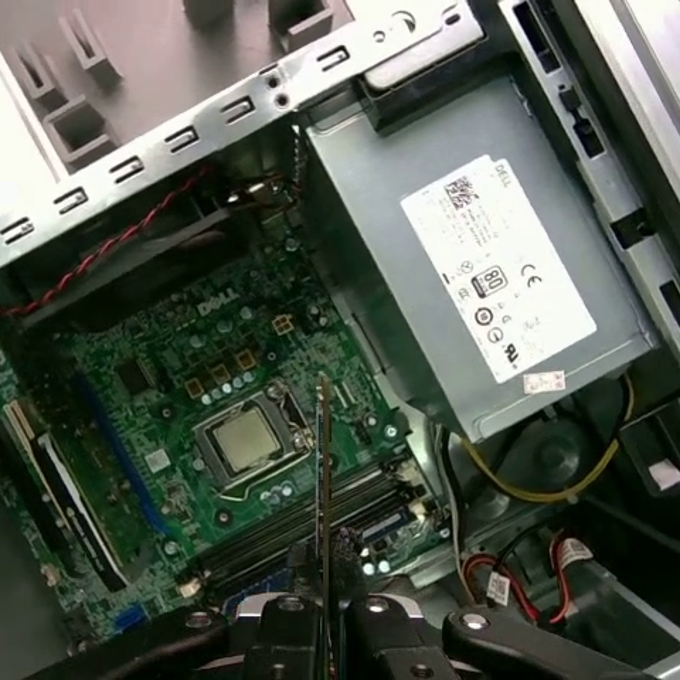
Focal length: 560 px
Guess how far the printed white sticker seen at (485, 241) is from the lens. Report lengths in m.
0.208 m
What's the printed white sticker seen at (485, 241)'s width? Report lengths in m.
0.042 m
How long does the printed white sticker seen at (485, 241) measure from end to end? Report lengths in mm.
77 mm
